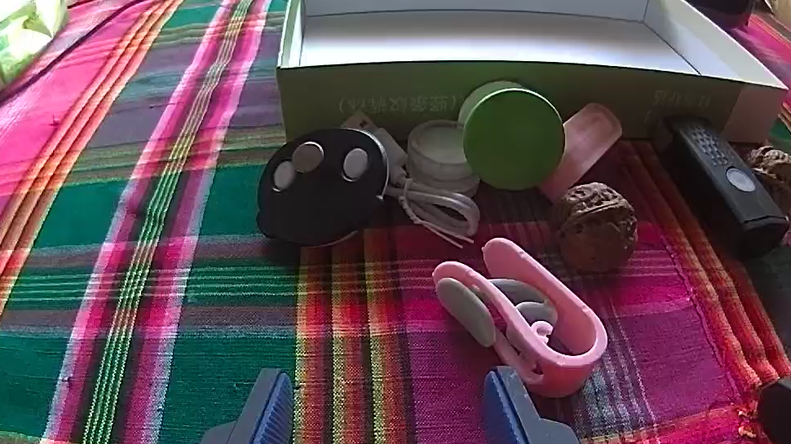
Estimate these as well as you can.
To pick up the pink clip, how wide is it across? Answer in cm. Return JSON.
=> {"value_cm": 2.5}
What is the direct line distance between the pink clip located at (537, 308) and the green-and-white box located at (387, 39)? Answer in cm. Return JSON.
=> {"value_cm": 18.9}
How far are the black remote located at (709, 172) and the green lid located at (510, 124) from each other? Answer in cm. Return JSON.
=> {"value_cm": 8.0}
